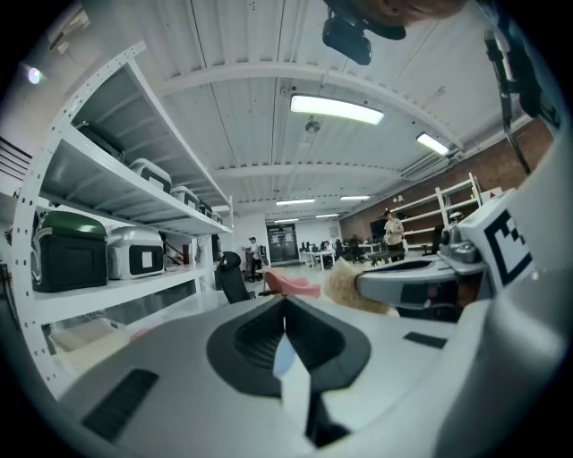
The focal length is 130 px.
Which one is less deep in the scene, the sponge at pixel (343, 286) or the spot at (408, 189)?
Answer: Should be the sponge at pixel (343, 286).
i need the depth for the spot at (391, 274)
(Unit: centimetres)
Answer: 11.1 cm, roughly.
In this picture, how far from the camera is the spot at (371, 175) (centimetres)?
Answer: Close to 320.5 cm.
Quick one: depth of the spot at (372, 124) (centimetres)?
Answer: Somewhere near 169.1 cm.
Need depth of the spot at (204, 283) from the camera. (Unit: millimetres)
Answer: Roughly 1732 mm.
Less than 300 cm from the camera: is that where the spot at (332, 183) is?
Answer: Nope.
